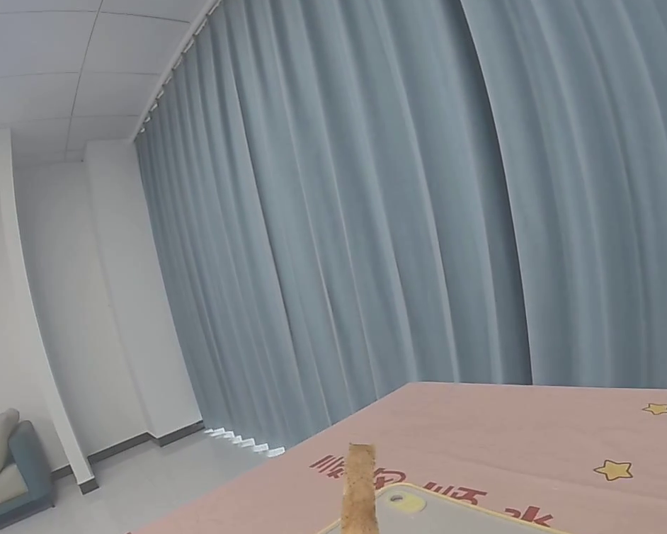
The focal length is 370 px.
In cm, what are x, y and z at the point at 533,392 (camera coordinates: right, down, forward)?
(30.7, 18.0, 49.0)

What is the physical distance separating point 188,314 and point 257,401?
42.49 inches

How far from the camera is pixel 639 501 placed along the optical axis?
195 mm

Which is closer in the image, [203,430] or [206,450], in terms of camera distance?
[206,450]

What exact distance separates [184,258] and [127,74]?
4.870ft

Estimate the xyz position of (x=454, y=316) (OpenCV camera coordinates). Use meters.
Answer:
(0.391, 0.153, 1.153)

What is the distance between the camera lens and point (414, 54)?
1.192 meters

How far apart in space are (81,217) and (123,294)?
90.6 centimetres

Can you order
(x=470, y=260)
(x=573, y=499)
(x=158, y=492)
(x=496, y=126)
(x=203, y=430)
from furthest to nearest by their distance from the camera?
(x=203, y=430) → (x=158, y=492) → (x=470, y=260) → (x=496, y=126) → (x=573, y=499)

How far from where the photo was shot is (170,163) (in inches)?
110.79

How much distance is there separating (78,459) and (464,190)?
313.2 cm

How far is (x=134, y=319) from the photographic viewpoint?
312.3 centimetres

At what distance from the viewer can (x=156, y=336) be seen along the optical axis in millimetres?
3186

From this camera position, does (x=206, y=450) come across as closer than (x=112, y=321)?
Yes

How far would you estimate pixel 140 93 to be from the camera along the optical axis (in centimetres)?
287.2

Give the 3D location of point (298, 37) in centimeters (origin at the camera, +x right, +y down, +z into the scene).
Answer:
(-16.9, -104.4, 160.7)

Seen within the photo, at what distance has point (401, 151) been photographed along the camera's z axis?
4.196ft

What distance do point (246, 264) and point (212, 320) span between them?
29.00 inches

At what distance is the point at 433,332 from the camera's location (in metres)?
1.256

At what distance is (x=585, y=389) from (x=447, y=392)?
0.233 metres

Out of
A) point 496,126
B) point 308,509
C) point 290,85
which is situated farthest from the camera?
point 290,85

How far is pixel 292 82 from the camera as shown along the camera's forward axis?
1.667m

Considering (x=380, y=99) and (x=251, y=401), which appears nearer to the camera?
(x=380, y=99)
